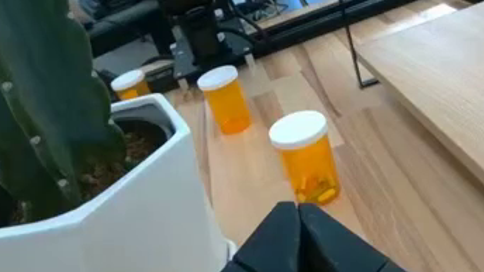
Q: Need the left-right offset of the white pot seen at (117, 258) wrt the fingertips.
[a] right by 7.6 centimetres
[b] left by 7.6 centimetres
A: [b] left by 7.6 centimetres
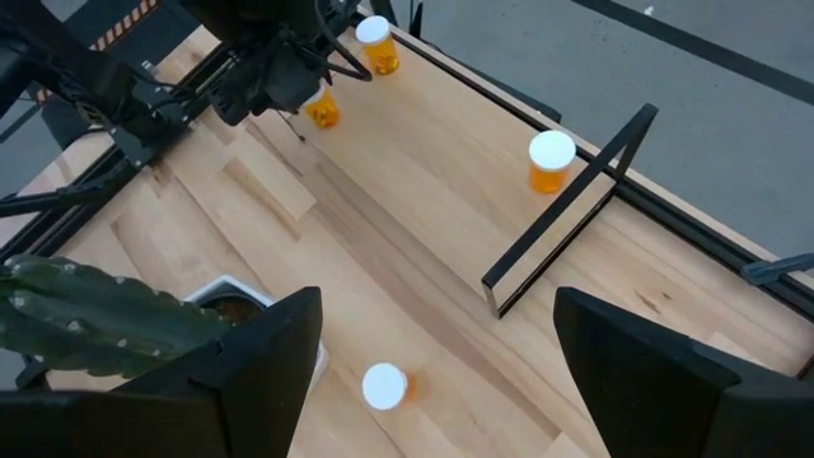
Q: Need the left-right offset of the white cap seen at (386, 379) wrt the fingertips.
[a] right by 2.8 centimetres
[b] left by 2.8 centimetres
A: [b] left by 2.8 centimetres
